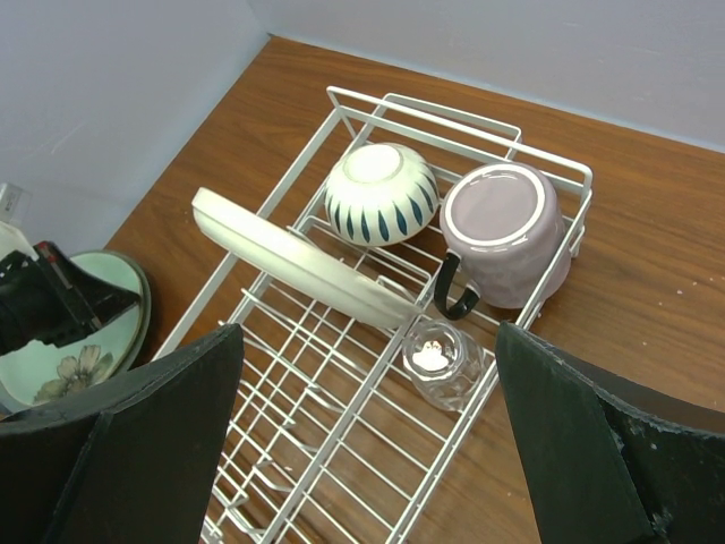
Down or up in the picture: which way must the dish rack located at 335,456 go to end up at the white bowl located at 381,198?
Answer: up
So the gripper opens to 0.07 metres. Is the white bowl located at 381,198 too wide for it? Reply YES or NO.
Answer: YES
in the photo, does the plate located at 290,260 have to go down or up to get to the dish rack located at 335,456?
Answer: down
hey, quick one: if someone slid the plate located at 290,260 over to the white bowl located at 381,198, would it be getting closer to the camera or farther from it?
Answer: farther
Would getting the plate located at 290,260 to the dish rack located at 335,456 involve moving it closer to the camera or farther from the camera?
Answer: farther
